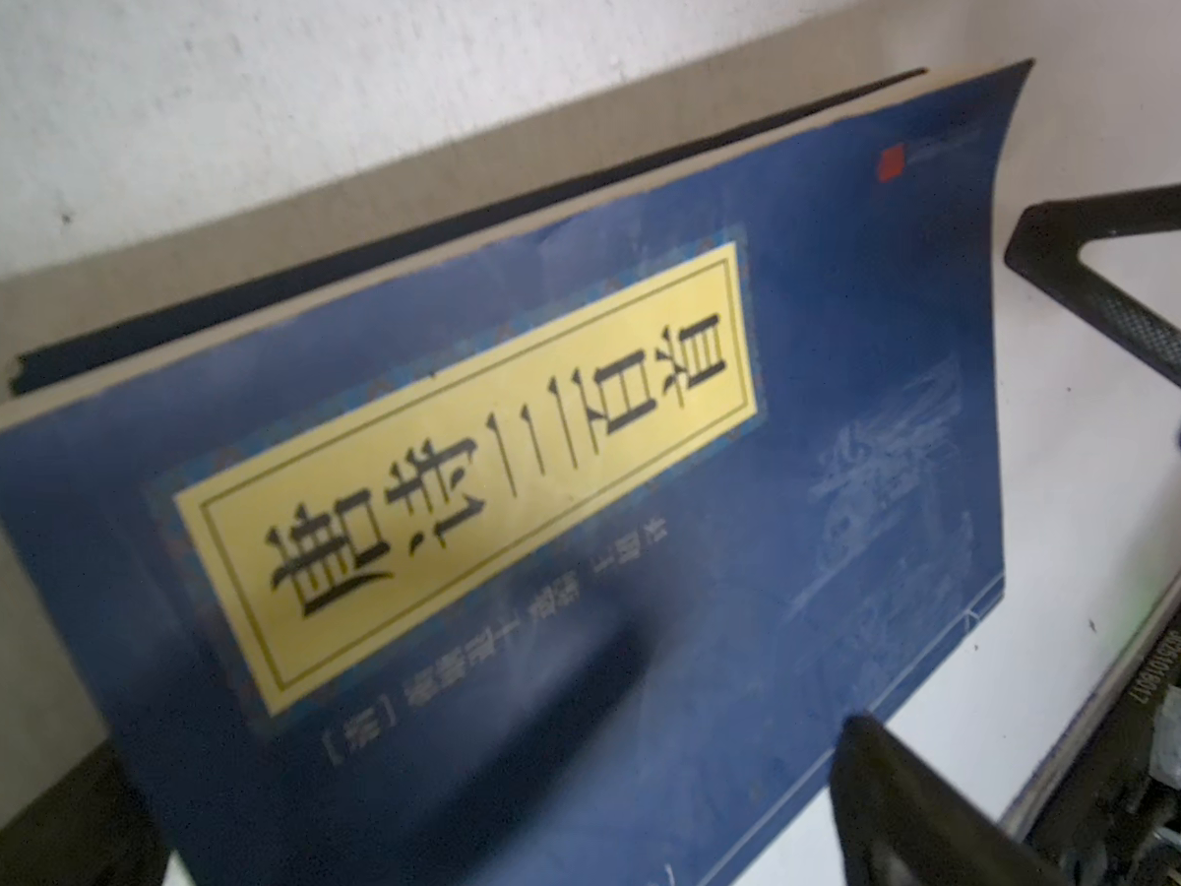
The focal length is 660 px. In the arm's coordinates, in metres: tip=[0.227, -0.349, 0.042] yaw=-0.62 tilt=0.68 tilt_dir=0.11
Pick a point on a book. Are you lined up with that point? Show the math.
Book: pixel (485, 530)
Where the gripper would land if lowered straight down: (506, 750)
Error right in the picture ~ -0.005 m
Error up in the picture ~ 0.032 m
Picture right, in the arm's axes = (cos(yaw), sin(yaw)) = (cos(-0.62), sin(-0.62)) = (0.814, -0.581)
Picture up, in the arm's axes = (-sin(yaw), cos(yaw)) = (0.581, 0.814)
Move = error right * picture right + error up * picture up = -0.005 * (0.814, -0.581) + 0.032 * (0.581, 0.814) = (0.015, 0.029) m
New position = tip + move = (0.227, -0.349) + (0.015, 0.029) = (0.242, -0.320) m
Length of the move = sqrt(0.015**2 + 0.029**2) = 0.033 m
Lined up (within 0.02 m)? 0.033 >= 0.02, so no
